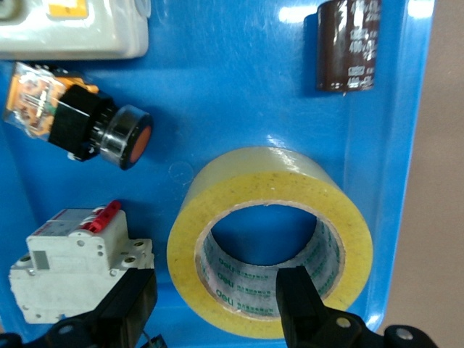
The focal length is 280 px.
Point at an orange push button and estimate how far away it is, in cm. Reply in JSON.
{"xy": [79, 122], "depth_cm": 14.0}
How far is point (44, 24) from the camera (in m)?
0.107
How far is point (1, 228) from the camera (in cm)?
17.0
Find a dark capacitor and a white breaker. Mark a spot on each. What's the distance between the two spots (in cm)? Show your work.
Dark capacitor: at (350, 47), depth ≈ 13.4 cm
White breaker: at (73, 268), depth ≈ 16.5 cm
Difference in the image plane ≈ 19.1 cm
Depth difference = 16.5 − 13.4 = 3.1 cm
Distance = √(difference in the image plane² + depth difference²) = √(19.1² + 3.1²) = 19.3 cm
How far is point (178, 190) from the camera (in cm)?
18.6
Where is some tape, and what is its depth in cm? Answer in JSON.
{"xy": [270, 184], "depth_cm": 13.4}
